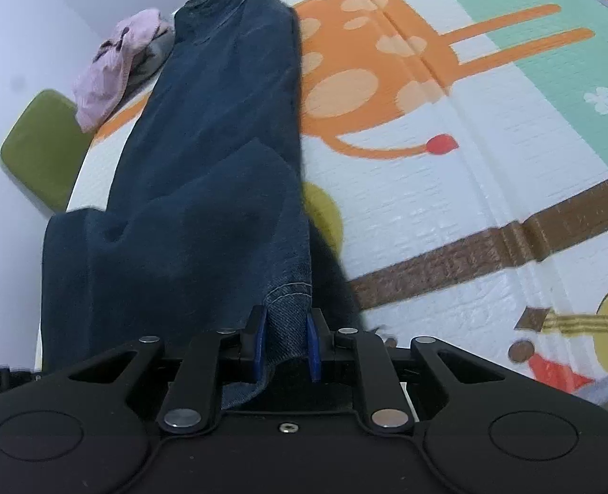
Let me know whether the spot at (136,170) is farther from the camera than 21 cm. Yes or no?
Yes.
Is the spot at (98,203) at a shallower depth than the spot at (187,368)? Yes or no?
No.
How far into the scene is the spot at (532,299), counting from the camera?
18.3 cm.
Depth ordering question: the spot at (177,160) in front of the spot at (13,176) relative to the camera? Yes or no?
Yes.
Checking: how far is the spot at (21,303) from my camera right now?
Maybe 98.8 cm.
